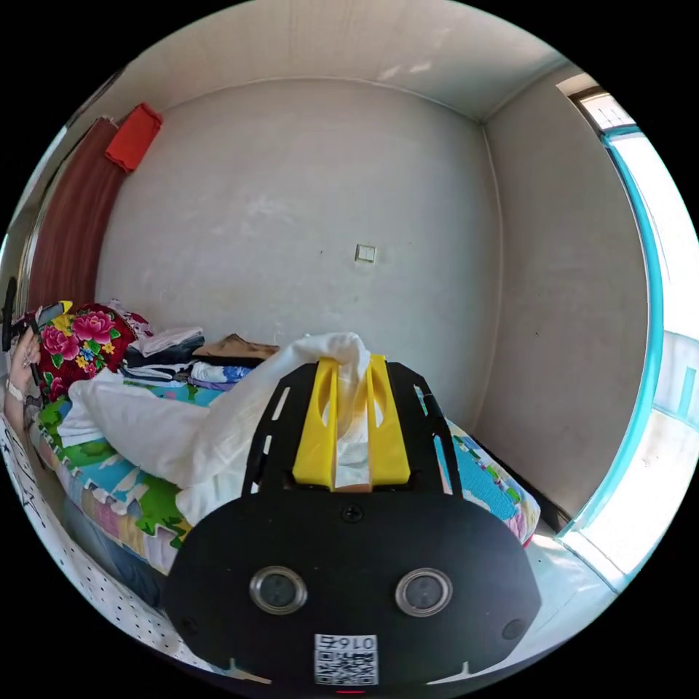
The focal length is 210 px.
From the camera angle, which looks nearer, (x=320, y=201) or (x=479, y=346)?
(x=320, y=201)

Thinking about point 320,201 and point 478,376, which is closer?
point 320,201

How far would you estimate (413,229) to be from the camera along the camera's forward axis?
1.422 meters

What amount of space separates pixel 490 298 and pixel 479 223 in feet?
2.444

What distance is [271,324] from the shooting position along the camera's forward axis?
4.541ft

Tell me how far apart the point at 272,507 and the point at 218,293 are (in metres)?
1.612

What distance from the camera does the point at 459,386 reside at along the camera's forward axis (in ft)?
5.923

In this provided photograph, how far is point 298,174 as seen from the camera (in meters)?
1.162

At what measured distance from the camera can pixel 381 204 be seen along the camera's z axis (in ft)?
4.378

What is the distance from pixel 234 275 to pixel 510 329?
2.356 meters

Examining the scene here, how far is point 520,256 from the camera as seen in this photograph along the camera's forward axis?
4.499 feet

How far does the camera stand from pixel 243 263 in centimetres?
125.6

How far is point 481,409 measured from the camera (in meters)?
1.903

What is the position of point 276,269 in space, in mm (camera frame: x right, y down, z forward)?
(-533, -604, 1313)

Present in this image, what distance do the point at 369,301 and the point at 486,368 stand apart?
4.522ft

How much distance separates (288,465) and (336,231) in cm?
158.0

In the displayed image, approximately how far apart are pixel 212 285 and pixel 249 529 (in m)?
1.647

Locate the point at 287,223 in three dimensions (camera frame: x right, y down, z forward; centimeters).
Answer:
(-46.0, -94.2, 125.2)

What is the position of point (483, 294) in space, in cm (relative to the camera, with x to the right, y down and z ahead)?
(123.5, -57.7, 165.2)

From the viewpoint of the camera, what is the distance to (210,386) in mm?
937
